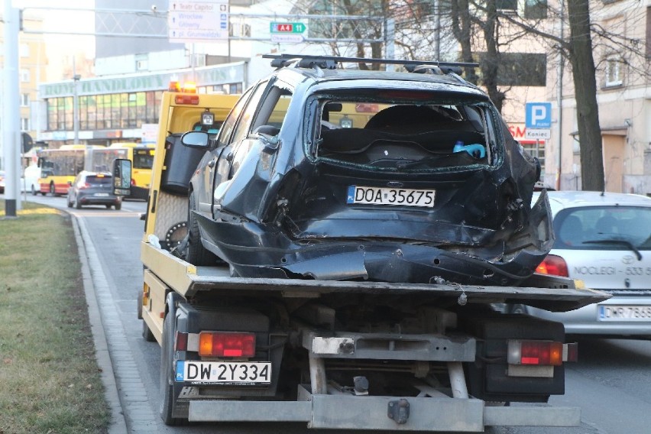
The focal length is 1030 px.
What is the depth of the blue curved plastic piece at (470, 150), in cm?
612.1
